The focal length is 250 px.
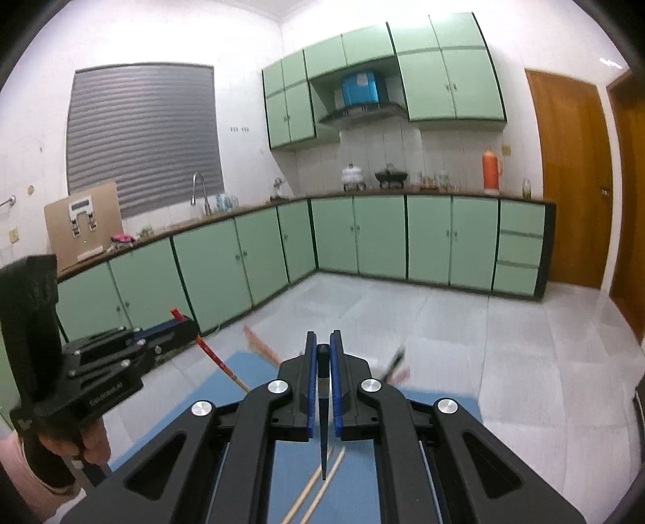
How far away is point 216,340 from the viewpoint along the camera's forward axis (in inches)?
60.94

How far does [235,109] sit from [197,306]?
6.429 feet

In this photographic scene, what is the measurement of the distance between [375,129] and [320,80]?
2.519 ft

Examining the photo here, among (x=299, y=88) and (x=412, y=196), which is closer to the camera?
(x=412, y=196)

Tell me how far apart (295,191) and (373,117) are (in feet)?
4.410

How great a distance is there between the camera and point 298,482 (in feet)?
0.905

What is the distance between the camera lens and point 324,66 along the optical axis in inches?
67.57

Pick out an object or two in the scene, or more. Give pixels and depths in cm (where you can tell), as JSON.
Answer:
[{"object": "mat", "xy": [258, 362], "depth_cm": 56.7}, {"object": "red chopstick", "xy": [218, 362]}, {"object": "sink tap", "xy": [207, 204], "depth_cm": 185.9}, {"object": "black chopstick", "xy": [323, 423]}]

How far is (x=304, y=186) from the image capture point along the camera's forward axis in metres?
2.939

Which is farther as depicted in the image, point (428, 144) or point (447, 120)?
point (428, 144)

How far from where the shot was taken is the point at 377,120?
2.052 m

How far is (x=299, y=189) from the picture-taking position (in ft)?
9.784

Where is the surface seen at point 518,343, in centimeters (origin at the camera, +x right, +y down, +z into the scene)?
(116.1, 41.2, 108.2)

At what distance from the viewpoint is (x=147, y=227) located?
148.0 cm

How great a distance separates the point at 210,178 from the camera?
196.6 centimetres

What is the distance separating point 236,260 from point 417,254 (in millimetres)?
1403

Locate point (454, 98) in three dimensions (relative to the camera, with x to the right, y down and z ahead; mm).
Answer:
(982, -1312, 1303)

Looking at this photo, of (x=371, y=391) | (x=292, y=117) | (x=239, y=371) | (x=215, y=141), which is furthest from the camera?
(x=292, y=117)
